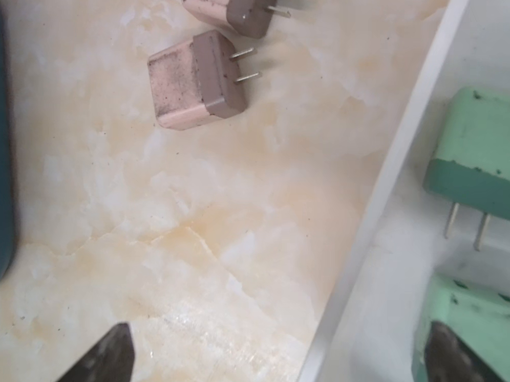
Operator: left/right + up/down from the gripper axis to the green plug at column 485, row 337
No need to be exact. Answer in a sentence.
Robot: Shift 8cm to the right and 3cm down.
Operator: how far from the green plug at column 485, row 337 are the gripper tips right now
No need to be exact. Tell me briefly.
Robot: Approximately 9cm.
